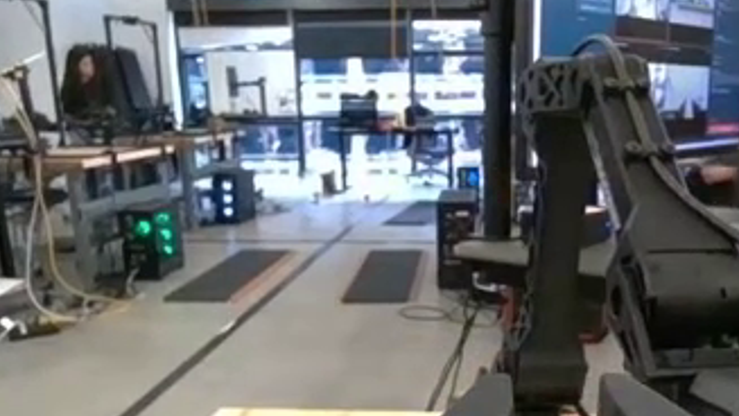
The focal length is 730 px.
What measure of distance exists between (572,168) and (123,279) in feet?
15.631

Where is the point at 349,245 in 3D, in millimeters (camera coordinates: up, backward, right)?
(-297, -5792, -138)

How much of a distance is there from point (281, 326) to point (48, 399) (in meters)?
1.186

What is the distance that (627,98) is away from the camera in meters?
0.475

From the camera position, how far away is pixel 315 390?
3.185 metres

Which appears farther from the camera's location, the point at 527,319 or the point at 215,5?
the point at 215,5

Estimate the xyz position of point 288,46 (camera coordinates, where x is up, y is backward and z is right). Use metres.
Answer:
(1.300, -6.327, -0.627)

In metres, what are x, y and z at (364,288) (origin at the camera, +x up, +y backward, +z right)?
(-0.516, -4.711, -0.016)

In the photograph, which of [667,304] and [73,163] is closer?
[667,304]

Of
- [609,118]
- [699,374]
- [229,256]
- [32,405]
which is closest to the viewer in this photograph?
[699,374]

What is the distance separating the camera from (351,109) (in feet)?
20.662

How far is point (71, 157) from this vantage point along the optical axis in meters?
4.750

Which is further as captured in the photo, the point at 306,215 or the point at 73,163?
the point at 306,215

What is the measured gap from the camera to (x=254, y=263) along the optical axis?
544.2cm

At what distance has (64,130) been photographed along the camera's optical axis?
202.88 inches

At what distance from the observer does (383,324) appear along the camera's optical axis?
3997 millimetres

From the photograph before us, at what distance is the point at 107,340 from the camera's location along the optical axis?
3.969 m

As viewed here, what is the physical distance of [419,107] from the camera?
244.71 inches

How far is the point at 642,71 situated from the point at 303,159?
19.317 ft

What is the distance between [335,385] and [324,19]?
387.6 cm

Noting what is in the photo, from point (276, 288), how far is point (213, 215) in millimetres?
1762

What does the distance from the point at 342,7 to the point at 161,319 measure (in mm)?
3199

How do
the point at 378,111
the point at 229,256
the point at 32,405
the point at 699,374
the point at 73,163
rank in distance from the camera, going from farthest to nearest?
the point at 378,111 → the point at 229,256 → the point at 73,163 → the point at 32,405 → the point at 699,374
